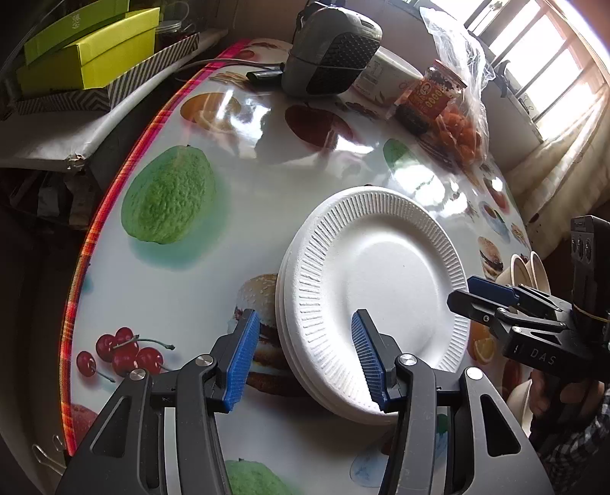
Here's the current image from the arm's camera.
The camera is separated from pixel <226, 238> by 15.4 cm.
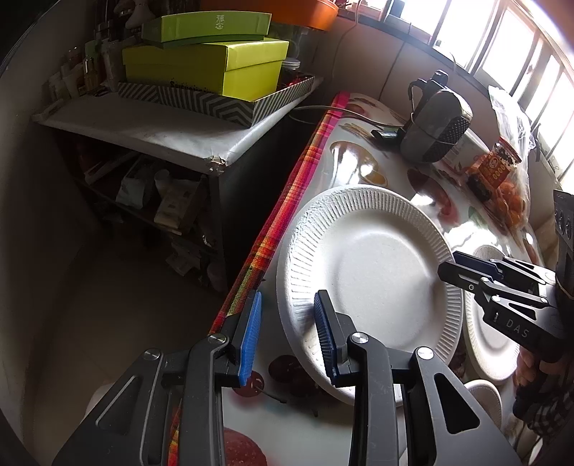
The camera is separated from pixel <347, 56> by 40.2 cm.
